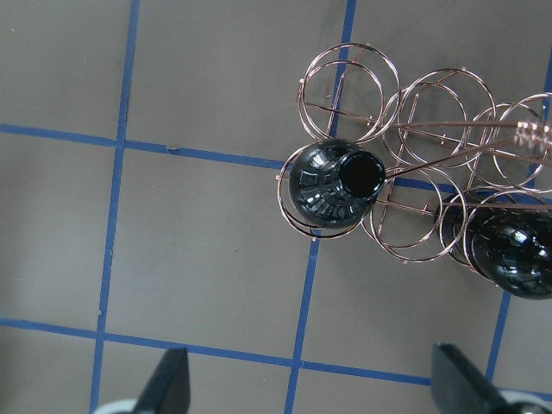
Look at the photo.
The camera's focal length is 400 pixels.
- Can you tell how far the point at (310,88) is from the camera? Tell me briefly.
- About 45.9 cm.
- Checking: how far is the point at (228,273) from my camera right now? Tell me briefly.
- 48.2 cm.
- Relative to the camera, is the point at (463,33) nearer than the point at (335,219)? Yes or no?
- No.
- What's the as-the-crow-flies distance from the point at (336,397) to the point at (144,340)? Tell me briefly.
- It comes to 24.9 cm.
